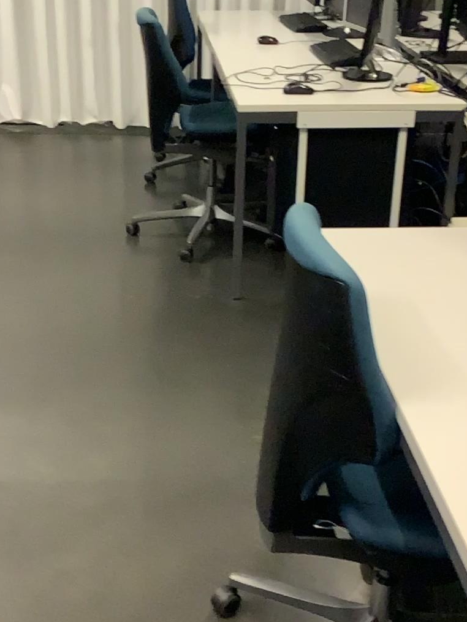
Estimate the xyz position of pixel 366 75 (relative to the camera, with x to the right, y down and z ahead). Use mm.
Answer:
(531, -940, 3919)

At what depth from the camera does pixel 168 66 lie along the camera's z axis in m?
3.92

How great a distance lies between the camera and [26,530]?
92.5 inches

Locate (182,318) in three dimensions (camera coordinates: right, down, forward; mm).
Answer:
(-181, 29, 3487)

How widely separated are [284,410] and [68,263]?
2432mm

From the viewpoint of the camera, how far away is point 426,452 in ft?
4.55

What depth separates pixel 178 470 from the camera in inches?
103

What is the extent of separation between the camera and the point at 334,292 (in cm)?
149

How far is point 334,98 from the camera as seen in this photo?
3.48m

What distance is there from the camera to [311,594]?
2101 millimetres

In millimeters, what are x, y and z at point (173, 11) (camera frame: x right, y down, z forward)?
(-245, -1225, 3991)

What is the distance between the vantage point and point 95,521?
2.40 m

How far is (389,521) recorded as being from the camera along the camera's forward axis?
167 centimetres

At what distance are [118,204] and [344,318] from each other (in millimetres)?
3251
